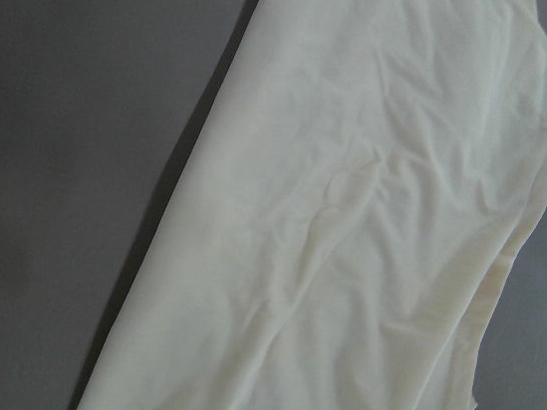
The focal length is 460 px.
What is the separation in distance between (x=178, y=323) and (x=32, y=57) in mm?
139

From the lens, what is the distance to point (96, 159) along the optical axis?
0.21m

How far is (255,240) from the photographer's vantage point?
24.8cm

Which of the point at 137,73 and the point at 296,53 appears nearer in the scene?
the point at 137,73

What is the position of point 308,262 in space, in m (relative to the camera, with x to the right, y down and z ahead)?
(0.020, 0.033, 0.267)

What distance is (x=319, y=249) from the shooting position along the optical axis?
0.27m

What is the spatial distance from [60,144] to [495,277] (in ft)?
1.09

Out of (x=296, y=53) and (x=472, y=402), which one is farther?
(x=472, y=402)

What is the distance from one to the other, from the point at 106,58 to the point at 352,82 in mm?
142

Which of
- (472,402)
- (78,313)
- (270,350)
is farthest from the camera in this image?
(472,402)

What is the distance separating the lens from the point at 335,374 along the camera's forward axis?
0.949 feet

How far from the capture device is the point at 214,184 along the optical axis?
0.23m

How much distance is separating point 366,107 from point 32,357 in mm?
225

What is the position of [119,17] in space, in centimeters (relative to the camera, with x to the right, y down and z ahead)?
(-7.2, -8.7, 21.5)

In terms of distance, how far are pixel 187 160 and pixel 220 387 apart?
0.396 ft

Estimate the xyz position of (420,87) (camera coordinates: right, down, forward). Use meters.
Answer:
(0.098, -0.078, 0.314)

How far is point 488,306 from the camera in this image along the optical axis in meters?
0.37

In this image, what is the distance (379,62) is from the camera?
293 mm

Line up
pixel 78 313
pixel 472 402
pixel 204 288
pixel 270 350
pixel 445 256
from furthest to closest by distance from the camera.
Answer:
1. pixel 472 402
2. pixel 445 256
3. pixel 270 350
4. pixel 204 288
5. pixel 78 313

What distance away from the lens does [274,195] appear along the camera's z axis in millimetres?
252

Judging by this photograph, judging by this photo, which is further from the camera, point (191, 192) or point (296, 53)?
point (296, 53)

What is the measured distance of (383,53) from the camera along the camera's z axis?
0.966 feet

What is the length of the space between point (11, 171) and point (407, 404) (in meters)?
0.28
